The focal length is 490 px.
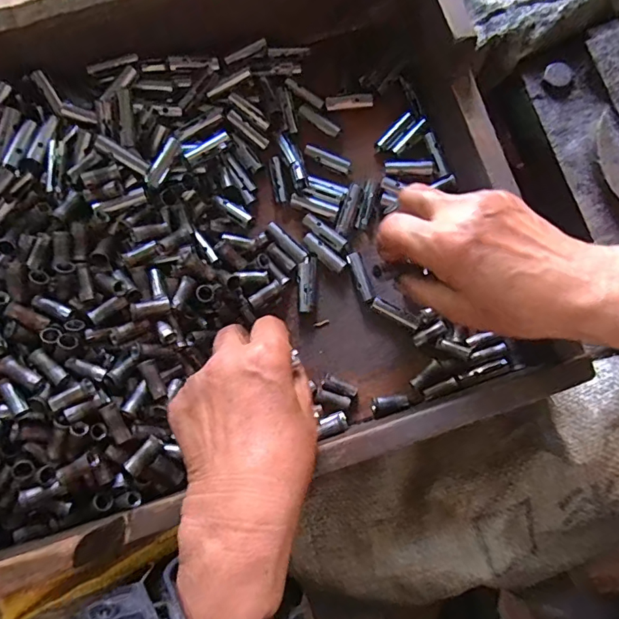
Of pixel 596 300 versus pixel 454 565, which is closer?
pixel 596 300

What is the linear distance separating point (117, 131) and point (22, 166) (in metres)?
0.066

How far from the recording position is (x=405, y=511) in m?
0.346

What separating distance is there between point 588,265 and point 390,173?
0.165 metres

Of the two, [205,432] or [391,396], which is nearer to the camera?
[205,432]

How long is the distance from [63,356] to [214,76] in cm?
22.5

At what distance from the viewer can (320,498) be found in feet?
1.150

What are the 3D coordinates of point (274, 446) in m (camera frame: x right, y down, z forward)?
(-0.018, 0.069, 0.247)

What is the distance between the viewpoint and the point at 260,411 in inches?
9.95

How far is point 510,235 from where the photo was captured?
0.258 meters

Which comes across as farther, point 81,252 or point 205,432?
point 81,252

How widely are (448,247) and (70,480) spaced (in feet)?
0.862

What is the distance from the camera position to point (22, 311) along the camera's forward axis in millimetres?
302

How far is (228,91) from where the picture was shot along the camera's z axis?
0.367m

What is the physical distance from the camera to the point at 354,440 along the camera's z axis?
0.298 meters

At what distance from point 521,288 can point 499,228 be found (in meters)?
0.033

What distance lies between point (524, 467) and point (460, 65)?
0.918 ft

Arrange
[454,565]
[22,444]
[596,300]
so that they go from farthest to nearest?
[454,565] → [22,444] → [596,300]

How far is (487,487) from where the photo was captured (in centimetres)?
34.3

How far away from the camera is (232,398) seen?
257mm

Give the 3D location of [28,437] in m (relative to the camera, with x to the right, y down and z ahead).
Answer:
(-0.170, 0.077, 0.294)

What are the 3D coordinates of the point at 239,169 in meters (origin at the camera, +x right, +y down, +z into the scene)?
(-0.053, -0.108, 0.373)

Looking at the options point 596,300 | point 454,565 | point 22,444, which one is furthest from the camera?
point 454,565
